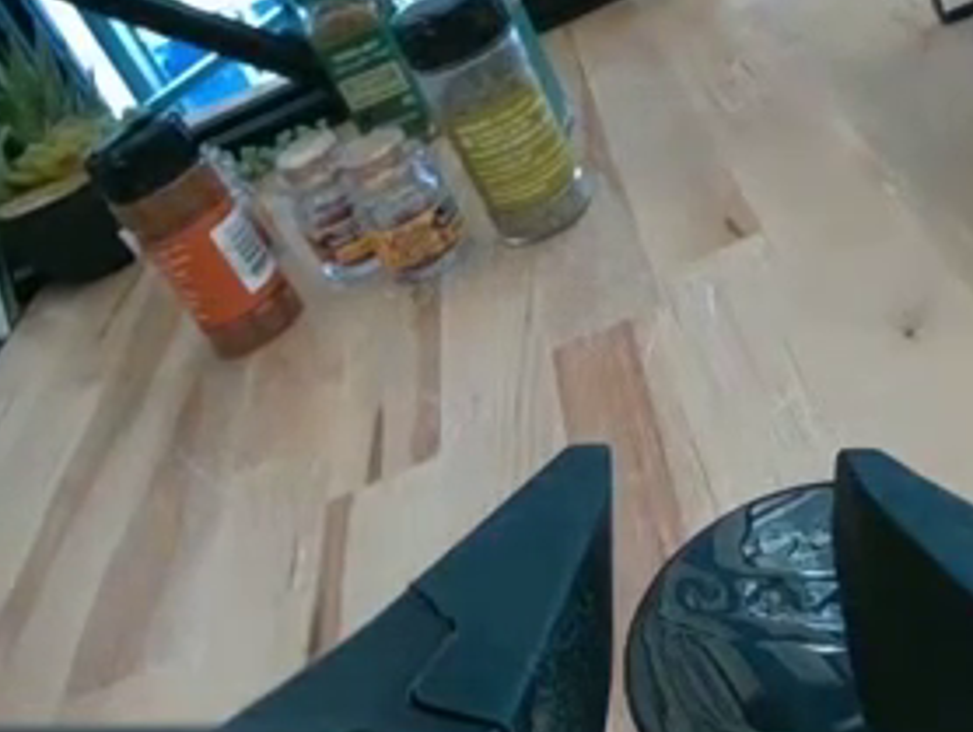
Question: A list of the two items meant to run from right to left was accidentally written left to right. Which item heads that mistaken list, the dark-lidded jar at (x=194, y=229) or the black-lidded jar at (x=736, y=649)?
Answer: the dark-lidded jar

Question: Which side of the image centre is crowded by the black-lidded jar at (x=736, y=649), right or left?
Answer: right

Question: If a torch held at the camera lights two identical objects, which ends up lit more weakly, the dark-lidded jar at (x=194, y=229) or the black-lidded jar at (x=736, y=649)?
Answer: the dark-lidded jar

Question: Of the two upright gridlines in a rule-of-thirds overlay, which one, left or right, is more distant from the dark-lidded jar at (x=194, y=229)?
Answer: right

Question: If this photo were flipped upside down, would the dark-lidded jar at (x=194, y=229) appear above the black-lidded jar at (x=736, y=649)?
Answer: no

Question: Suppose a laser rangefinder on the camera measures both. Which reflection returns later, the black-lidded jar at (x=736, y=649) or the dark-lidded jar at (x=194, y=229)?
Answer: the dark-lidded jar

